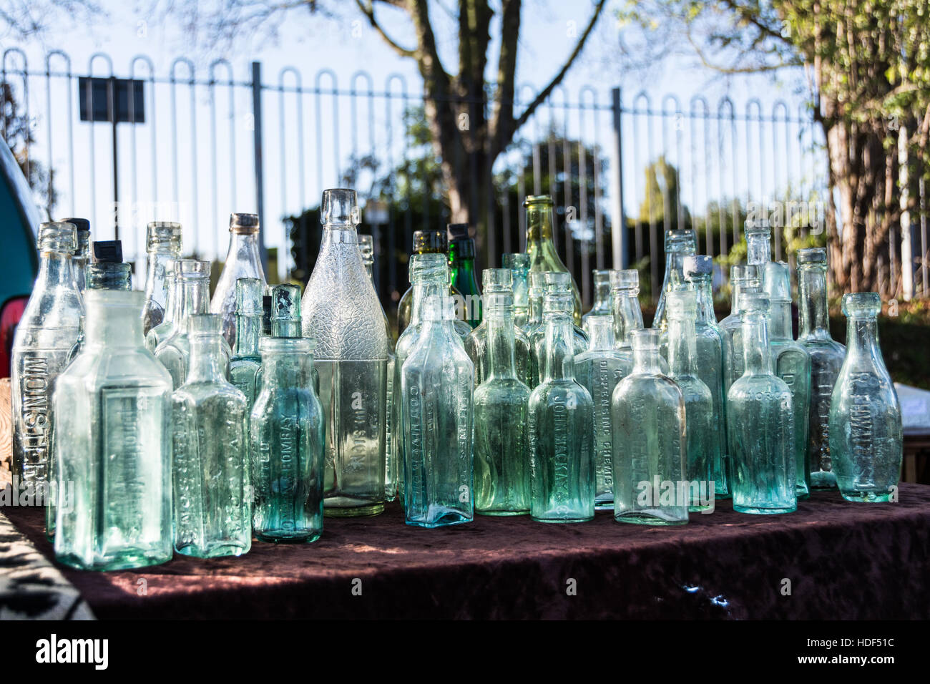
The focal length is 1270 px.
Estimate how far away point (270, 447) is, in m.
0.93
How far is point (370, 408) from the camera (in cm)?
102.2
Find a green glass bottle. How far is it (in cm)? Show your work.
Location: (210, 451)
Edges: (204, 313), (214, 556)
Size in the image = √((214 − 204)² + (556 − 313)²) = 243 px
Actual size ≈ 17.2 cm
Distance from the camera = focal length × actual size / size in the image = 1270 × 17.2 / 243 = 89.9 cm
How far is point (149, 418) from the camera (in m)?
0.86
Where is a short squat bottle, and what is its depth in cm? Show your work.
Location: (114, 443)
Edges: (111, 569), (114, 290)
Size in the image = √((114 − 111)² + (569 − 290)²) = 279 px
Actual size ≈ 18.9 cm
Distance from the camera = focal length × actual size / size in the image = 1270 × 18.9 / 279 = 86.0 cm
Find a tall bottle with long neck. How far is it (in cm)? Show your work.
Location: (349, 362)
Edges: (338, 189), (360, 513)
Size in the image = √((360 − 338)² + (513 − 189)²) = 325 px
Actual size ≈ 26.4 cm
Distance from the camera = focal length × actual size / size in the image = 1270 × 26.4 / 325 = 103.2 cm
